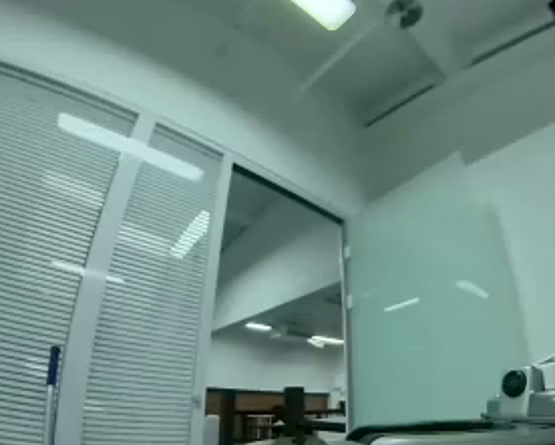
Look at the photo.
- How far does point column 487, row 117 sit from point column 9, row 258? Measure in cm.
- The distance is about 284.9 centimeters.
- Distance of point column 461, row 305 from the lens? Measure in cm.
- It's roughly 129.6 centimeters from the lens.
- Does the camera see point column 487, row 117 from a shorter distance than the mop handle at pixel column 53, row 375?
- no
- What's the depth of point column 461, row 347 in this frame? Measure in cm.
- Roughly 121.9 centimeters.
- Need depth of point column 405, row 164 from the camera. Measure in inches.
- About 96.9 inches.
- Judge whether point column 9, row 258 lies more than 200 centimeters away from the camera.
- no
